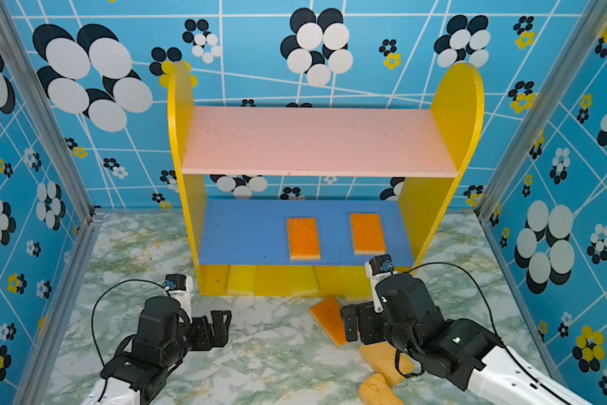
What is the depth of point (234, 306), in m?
1.031
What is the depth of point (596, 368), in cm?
85.2
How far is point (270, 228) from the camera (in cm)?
99.0
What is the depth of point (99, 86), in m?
0.970
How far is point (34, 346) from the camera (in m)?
1.009
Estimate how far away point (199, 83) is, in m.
0.974
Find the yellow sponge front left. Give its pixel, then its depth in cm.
(242, 280), 105.4 cm
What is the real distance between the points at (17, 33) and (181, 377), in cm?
81.6
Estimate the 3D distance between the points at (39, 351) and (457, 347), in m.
0.929
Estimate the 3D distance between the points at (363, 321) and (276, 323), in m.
0.329
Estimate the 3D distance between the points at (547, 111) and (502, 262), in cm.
40.7
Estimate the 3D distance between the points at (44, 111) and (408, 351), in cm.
95.8
